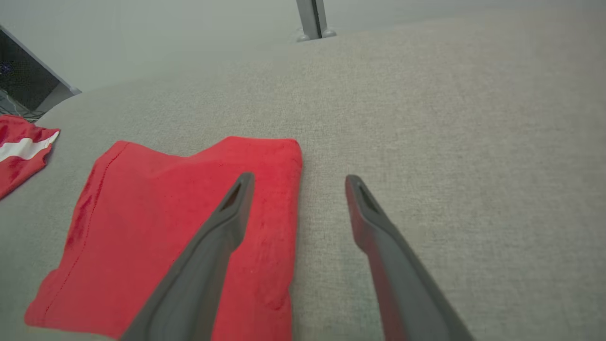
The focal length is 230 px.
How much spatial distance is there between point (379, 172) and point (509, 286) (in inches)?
4.06

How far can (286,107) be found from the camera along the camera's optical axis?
255 millimetres

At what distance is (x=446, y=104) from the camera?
0.21 meters

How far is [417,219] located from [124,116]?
0.41 metres

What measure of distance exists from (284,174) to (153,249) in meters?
0.11

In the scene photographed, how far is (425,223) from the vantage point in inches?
6.13

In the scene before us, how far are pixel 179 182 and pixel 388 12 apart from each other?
609 mm

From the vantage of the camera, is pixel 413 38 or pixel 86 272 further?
pixel 413 38

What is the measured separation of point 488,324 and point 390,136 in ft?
0.46

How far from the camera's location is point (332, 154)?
20.3cm

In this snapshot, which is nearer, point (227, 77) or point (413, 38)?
point (413, 38)

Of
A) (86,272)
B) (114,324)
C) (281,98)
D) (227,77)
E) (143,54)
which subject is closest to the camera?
(114,324)

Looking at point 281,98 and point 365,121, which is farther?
point 281,98

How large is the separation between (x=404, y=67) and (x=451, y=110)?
8.0 cm

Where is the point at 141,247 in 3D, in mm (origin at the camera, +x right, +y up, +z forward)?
(-122, -61, 173)

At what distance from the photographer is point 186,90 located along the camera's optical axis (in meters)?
0.34

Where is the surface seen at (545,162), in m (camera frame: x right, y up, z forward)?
(0.175, 0.003, 0.159)

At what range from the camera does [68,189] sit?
0.27 meters

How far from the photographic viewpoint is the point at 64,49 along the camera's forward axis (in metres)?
0.75

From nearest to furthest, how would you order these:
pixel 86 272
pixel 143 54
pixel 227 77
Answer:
pixel 86 272
pixel 227 77
pixel 143 54

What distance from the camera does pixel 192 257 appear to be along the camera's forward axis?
66 millimetres

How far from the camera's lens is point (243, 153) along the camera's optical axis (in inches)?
7.51

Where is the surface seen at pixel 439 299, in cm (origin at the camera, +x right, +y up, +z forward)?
(3.4, -3.3, 5.6)
